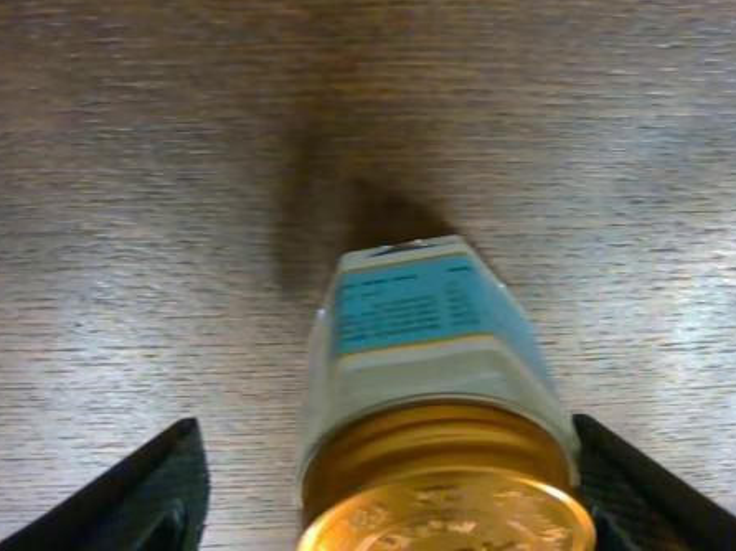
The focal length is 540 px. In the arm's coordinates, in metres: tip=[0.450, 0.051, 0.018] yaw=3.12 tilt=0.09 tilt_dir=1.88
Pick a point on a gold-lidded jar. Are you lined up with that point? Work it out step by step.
Gold-lidded jar: pixel (441, 475)
Going straight down, the gripper lands at: (383, 343)
Offset right in the image ≈ 0.005 m
Offset up in the image ≈ 0.025 m (measured parallel to the ground, though from here the point appears below the landing spot)
Image right, in the arm's axes = (cos(yaw), sin(yaw)) = (cos(3.12), sin(3.12)) = (-1.000, 0.022)
Image up, in the arm's axes = (-sin(yaw), cos(yaw)) = (-0.022, -1.000)
Move = offset right × image right + offset up × image up = 0.005 × (-1.000, 0.022) + 0.025 × (-0.022, -1.000) = (-0.006, -0.025) m
Goal = tip + move = (0.450, 0.051) + (-0.006, -0.025) = (0.444, 0.026) m
Length of the move = √((-0.006)² + (-0.025)²) = 0.026 m
Lined up (within 0.02 m)? 0.026 ≥ 0.02, so no
